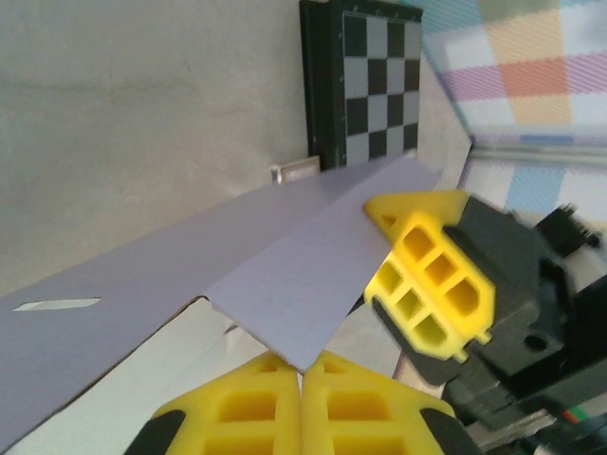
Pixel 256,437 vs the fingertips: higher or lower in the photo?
lower
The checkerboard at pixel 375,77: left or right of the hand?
right
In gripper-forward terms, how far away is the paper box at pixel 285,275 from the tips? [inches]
0.9 inches
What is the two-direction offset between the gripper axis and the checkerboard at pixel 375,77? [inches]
3.4 inches right and 1.7 inches up
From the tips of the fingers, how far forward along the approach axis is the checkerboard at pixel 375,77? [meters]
0.382 meters
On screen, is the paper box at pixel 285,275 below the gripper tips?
no
